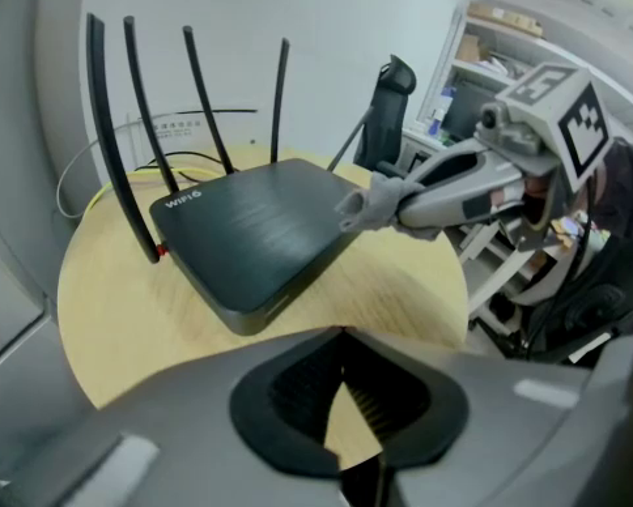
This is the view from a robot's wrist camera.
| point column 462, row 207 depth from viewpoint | 5 inches |
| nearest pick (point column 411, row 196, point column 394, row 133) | point column 411, row 196 |
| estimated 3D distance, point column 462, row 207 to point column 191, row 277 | 8 inches |
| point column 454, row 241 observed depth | 63 inches |
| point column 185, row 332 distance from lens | 6 inches |
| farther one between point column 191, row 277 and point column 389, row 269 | point column 389, row 269 |
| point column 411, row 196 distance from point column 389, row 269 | 4 inches |
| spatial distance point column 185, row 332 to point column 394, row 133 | 50 inches |
